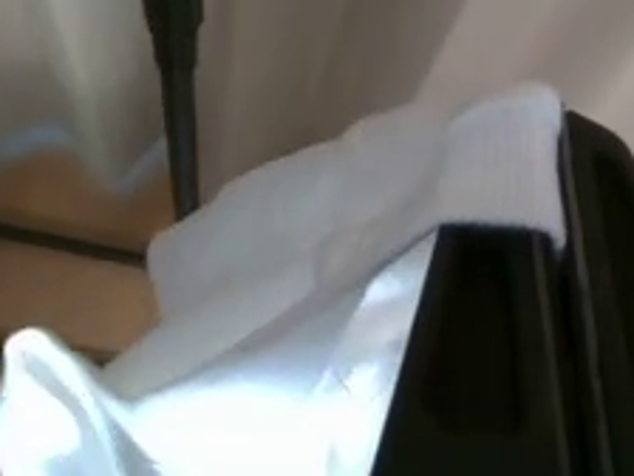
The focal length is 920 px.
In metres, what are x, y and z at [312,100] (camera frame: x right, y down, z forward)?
(-0.001, -0.174, 1.167)

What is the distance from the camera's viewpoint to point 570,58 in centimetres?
87.2

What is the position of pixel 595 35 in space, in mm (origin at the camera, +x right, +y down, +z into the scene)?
(259, -189, 819)

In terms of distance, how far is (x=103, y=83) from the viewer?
1.114m

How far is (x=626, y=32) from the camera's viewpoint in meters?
0.783

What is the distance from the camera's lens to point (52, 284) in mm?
1312

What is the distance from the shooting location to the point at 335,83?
1092mm

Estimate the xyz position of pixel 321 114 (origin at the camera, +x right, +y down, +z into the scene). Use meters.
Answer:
(0.010, -0.157, 1.174)

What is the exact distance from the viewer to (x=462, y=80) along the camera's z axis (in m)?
0.938

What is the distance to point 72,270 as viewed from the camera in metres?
1.321

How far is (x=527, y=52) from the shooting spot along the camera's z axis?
35.62 inches

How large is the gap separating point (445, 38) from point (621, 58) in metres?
0.165

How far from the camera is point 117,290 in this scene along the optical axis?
1318 mm
